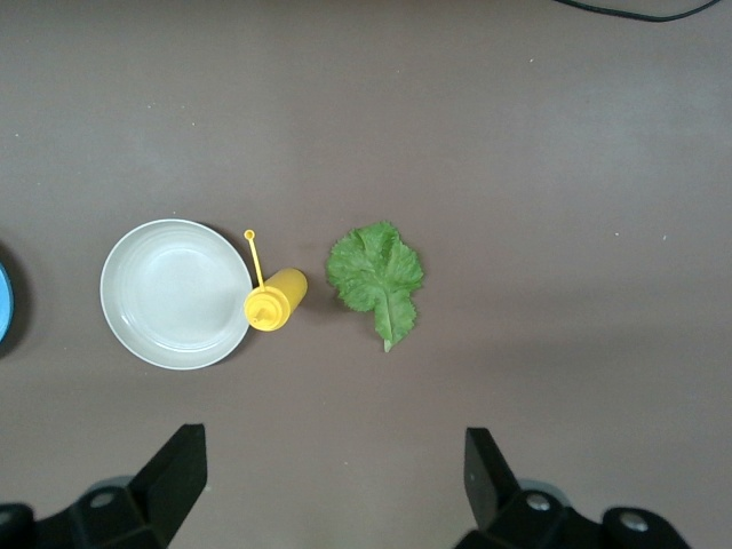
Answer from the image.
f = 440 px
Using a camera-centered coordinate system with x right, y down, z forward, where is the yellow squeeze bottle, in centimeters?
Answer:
-9.7, 2.7, 43.8
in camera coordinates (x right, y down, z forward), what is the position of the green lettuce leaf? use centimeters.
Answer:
0.7, -0.6, 56.7
